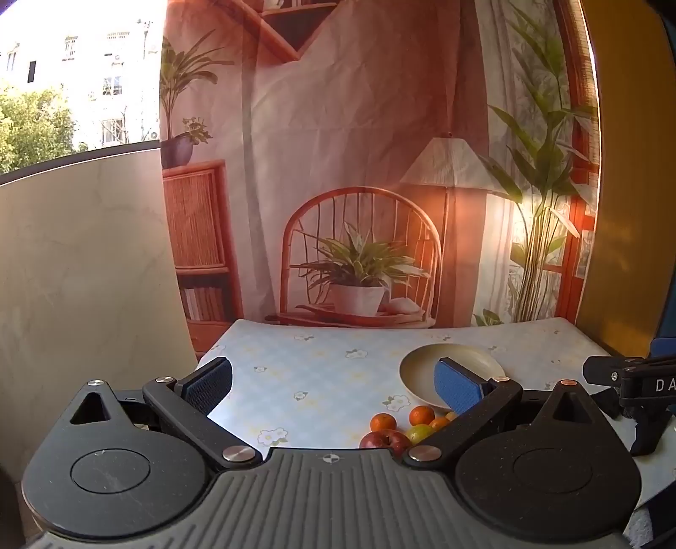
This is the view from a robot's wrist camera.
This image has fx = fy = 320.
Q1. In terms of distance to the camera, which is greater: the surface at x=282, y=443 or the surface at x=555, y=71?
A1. The surface at x=555, y=71.

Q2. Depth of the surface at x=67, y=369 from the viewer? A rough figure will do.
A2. About 29 in.

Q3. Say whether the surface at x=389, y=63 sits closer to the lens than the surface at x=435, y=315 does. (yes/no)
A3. Yes.

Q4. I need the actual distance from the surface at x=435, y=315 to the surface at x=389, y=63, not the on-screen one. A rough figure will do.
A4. About 26 in.

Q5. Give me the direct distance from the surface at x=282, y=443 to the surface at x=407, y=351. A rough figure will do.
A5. About 13 in.

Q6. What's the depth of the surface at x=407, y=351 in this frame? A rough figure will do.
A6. About 25 in.

